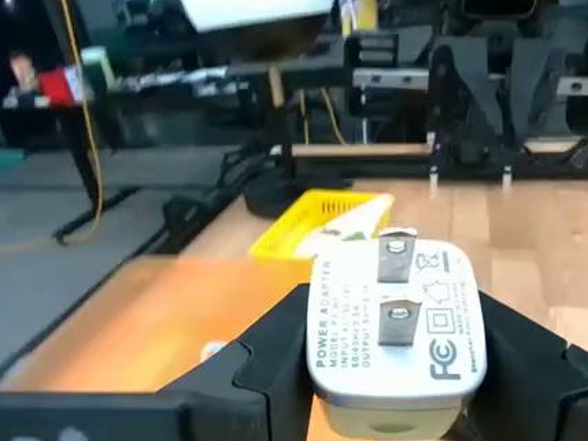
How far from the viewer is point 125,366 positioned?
40.1cm

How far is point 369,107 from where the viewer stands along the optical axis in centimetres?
29.8

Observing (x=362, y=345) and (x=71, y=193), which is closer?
(x=362, y=345)

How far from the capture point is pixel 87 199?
11.132 feet

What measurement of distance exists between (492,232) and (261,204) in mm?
314

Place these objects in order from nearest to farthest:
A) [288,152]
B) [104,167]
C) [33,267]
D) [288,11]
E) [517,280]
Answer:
[517,280] → [288,11] → [288,152] → [33,267] → [104,167]

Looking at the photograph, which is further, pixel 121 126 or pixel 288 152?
pixel 121 126

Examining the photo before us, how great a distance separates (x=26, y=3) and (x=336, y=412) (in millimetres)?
4550

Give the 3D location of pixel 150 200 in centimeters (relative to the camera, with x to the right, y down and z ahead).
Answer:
(-99.4, -13.8, 321.1)

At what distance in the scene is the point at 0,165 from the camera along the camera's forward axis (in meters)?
4.53

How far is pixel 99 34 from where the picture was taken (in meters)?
3.59

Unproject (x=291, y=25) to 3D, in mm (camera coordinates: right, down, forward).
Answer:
(-2, -235, 540)

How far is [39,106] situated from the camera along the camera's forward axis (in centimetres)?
242.9

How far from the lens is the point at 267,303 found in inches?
16.90

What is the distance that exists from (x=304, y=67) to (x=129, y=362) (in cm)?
81.3

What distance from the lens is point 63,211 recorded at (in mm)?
3226

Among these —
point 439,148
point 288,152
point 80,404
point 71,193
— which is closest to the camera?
point 80,404

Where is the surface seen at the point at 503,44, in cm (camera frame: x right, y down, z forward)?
(12.5, -10.5, 25.4)

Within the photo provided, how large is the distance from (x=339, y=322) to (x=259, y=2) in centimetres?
51.6

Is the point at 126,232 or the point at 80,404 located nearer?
the point at 80,404

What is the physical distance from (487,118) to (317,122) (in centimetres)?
270.6

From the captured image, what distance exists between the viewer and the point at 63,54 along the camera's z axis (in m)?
3.64

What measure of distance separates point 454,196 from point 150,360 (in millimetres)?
451
